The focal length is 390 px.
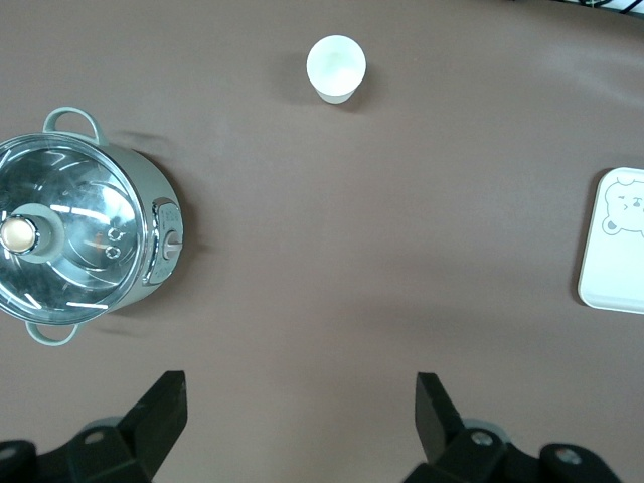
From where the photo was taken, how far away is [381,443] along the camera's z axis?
2.121ft

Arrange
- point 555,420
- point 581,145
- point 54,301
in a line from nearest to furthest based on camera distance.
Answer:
point 54,301, point 581,145, point 555,420

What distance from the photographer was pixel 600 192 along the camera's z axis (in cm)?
59.8

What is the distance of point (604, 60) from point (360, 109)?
0.374m

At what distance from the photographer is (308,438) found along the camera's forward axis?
646 millimetres

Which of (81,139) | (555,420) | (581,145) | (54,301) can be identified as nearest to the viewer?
(81,139)

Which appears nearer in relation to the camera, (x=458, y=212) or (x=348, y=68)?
(x=348, y=68)

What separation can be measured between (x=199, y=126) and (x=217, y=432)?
49.7 centimetres

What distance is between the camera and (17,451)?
101mm

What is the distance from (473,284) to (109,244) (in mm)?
546

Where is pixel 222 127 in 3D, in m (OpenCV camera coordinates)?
(-0.157, -0.182, 0.597)

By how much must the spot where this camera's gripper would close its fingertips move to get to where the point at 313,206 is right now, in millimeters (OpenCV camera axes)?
(-8, -123, 444)

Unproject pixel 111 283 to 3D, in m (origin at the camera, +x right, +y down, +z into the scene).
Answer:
(-0.297, 0.052, 0.538)

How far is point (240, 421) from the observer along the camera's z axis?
2.113 ft

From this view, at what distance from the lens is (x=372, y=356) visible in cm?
63.1

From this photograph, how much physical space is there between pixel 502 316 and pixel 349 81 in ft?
1.413

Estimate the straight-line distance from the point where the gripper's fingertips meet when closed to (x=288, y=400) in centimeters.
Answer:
51.6

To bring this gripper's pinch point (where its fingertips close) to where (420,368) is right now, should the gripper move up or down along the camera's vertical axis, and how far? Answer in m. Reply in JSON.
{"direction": "down", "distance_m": 0.138}

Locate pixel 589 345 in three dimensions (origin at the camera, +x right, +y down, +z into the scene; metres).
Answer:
(0.428, 0.162, 0.626)

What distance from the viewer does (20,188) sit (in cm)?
50.3

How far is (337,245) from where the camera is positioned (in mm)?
614

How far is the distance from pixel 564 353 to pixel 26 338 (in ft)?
2.876

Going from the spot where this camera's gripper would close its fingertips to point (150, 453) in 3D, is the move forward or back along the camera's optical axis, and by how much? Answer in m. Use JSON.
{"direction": "back", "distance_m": 0.042}

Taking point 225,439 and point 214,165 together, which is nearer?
point 214,165

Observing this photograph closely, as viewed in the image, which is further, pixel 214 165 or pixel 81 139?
pixel 214 165

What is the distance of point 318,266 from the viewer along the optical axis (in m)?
0.617

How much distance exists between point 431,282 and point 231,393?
0.372 meters
